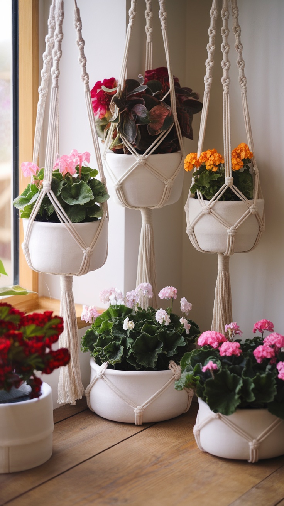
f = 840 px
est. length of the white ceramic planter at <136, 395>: 0.6 feet
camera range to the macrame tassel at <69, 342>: 5.5 feet
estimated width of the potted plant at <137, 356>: 0.6 feet
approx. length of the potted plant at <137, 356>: 0.9 feet
